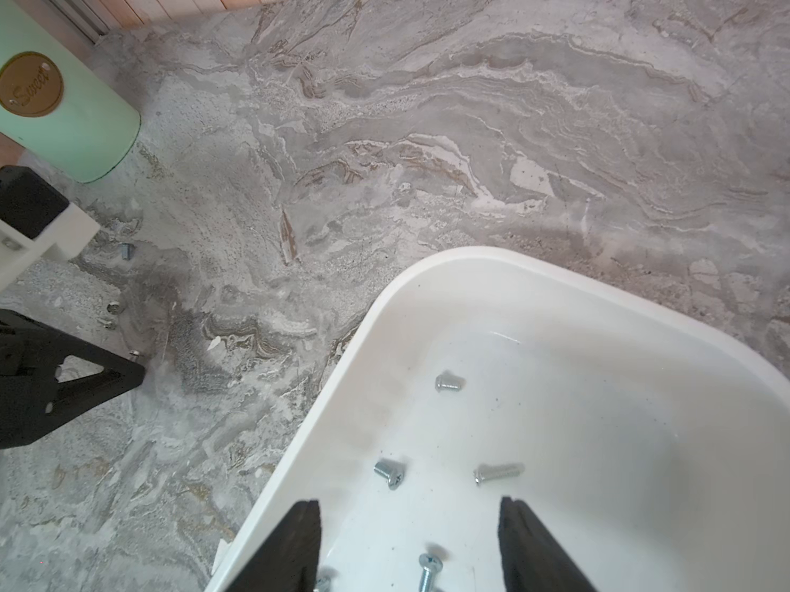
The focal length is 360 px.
gripper tip distance to the screw near column 430, row 562 ... 10.7 centimeters
